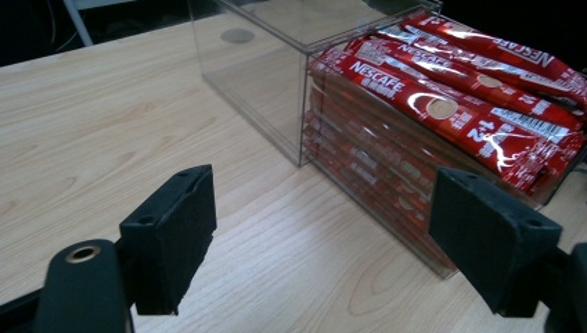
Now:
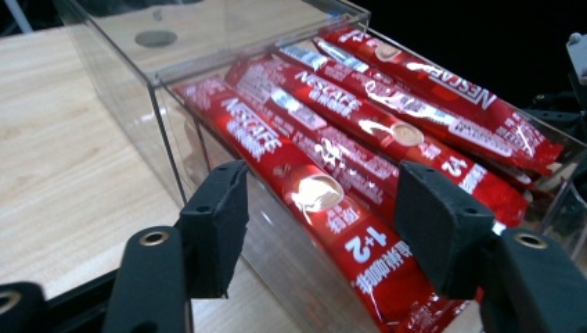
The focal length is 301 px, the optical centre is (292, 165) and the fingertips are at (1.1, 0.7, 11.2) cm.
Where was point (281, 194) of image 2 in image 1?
[414, 117]
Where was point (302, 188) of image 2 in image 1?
[428, 108]
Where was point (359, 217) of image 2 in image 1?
[472, 116]
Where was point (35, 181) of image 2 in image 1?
[176, 139]
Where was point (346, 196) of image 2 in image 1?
[459, 106]
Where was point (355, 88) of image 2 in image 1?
[444, 54]
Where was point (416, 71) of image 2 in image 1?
[486, 43]
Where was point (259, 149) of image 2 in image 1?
[390, 91]
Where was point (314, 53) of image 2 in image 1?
[406, 33]
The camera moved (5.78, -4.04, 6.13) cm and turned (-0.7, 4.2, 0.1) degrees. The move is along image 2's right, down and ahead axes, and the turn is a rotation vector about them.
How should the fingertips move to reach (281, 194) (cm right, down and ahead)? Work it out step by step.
Same point in image 1: (414, 117)
Lens distortion: small
Corrected for the turn = (414, 117) rotated by (0.7, -4.2, -0.1) degrees = (389, 114)
Disparity in x = 389 - 281 = 108 px
Pixels from centre = 389 - 292 = 97 px
Depth = (focal length * move right - pixels from centre * move ahead) / disparity = (301 * 5.78 - 97 * 6.13) / 108 = (1739.78 - 594.61) / 108 = 1145.17 / 108 = 10.6 cm
Right of the camera = (x - centre x) * depth / focal length = (281 - 292) * 10.6 / 301 = -0.4 cm
Down from the camera = (y - centre y) * depth / focal length = (194 - 165) * 10.6 / 301 = 1.0 cm
From the fingertips = (right, down, depth) - fingertips = (-0.4, 1.0, 10.6) - (1.1, 0.7, 11.2) = (-1.5, 0.3, -0.6) cm
Would closing now pinch that exact spot? yes
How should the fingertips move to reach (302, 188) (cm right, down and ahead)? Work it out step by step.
Same point in image 1: (428, 108)
Lens distortion: small
Corrected for the turn = (428, 108) rotated by (0.7, -4.2, -0.1) degrees = (402, 106)
Disparity in x = 402 - 302 = 100 px
Pixels from centre = 402 - 292 = 110 px
Depth = (focal length * move right - pixels from centre * move ahead) / disparity = (301 * 5.78 - 110 * 6.13) / 100 = (1739.78 - 674.3) / 100 = 1065.48 / 100 = 10.7 cm
Right of the camera = (x - centre x) * depth / focal length = (302 - 292) * 10.7 / 301 = 0.4 cm
Down from the camera = (y - centre y) * depth / focal length = (188 - 165) * 10.7 / 301 = 0.8 cm
From the fingertips = (right, down, depth) - fingertips = (0.4, 0.8, 10.7) - (1.1, 0.7, 11.2) = (-0.7, 0.1, -0.5) cm
Would closing now pinch that exact spot? yes
